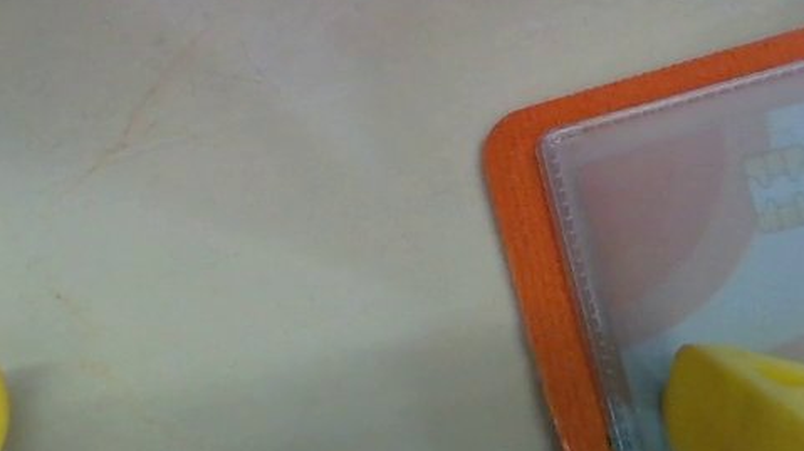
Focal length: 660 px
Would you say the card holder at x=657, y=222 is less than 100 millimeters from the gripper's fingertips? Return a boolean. true
